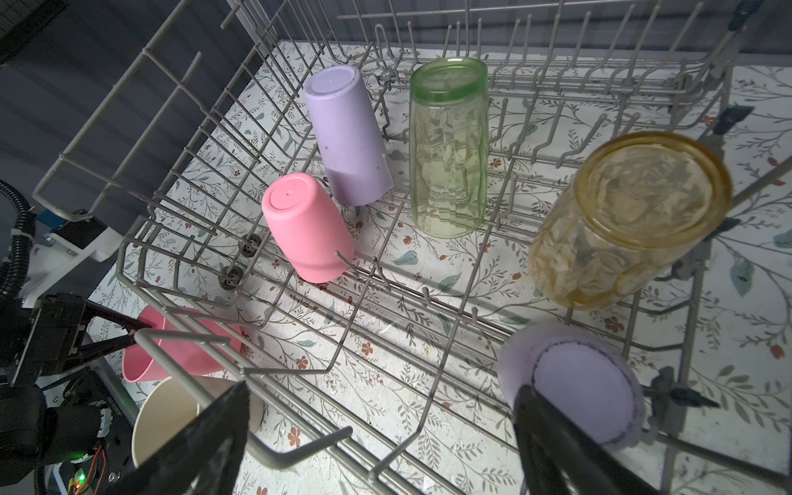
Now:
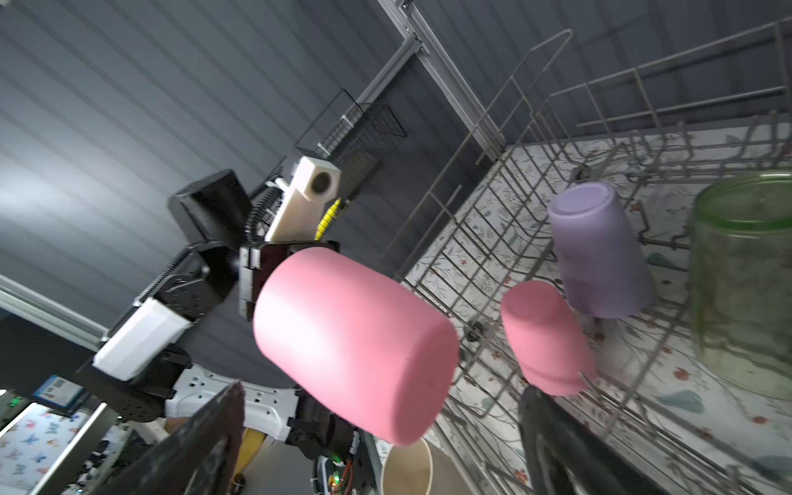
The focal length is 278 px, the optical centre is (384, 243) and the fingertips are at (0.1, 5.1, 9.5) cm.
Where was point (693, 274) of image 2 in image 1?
[411, 147]
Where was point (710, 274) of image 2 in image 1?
[419, 143]
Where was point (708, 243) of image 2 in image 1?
[417, 117]
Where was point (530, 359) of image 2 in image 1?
[297, 253]
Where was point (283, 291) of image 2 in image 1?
out of view
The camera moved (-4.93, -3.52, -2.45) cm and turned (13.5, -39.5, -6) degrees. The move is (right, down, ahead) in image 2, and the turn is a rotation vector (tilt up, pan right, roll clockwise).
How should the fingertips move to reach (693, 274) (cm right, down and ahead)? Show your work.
Same point in image 1: (411, 147)
Lens distortion: small, but non-square pixels can throw off triangulation
Depth by eye ≈ 20.8 cm
Right of the camera ≈ 23.3 cm
Down from the camera ≈ 2.2 cm
From the fingertips = (right, down, depth) − fingertips = (23.3, 2.2, 20.8) − (0.1, 5.1, 9.5) = (23.2, -2.9, 11.3) cm
Between the fingers? no
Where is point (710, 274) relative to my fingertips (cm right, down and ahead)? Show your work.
Same point in image 1: (419, 143)
Lens distortion: small, but non-square pixels can throw off triangulation
Depth by eye ≈ 19.1 cm
Right of the camera ≈ 22.5 cm
Down from the camera ≈ 2.0 cm
From the fingertips = (right, down, depth) − fingertips = (22.5, 2.0, 19.1) − (0.1, 5.1, 9.5) = (22.4, -3.1, 9.6) cm
Between the fingers? no
